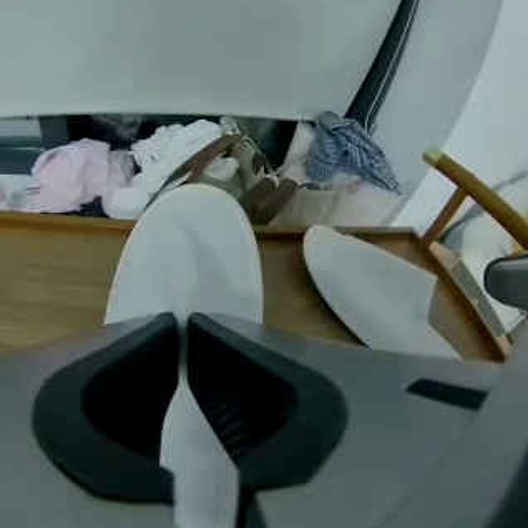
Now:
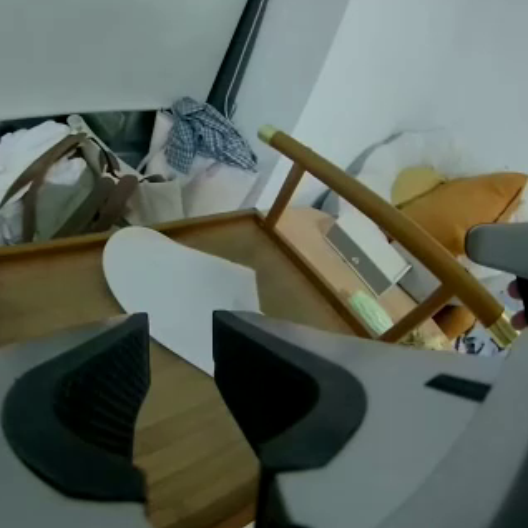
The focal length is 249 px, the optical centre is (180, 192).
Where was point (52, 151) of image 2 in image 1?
[211, 147]
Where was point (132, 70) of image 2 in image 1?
[283, 80]
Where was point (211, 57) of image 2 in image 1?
[355, 74]
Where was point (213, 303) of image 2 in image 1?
[401, 302]
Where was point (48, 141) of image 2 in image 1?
[205, 138]
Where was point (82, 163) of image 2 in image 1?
[235, 163]
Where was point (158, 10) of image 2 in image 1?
[314, 25]
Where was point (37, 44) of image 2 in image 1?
[204, 46]
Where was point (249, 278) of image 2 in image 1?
[431, 284]
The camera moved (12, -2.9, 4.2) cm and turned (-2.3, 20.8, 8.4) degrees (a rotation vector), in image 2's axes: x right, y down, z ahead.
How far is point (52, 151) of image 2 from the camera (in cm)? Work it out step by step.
In image 1: (211, 147)
Lens distortion: too large to triangulate
Depth by eye ~ 47.3 cm
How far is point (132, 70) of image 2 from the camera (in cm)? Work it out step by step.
In image 1: (283, 80)
Lens distortion: too large to triangulate
Depth by eye ~ 59.4 cm
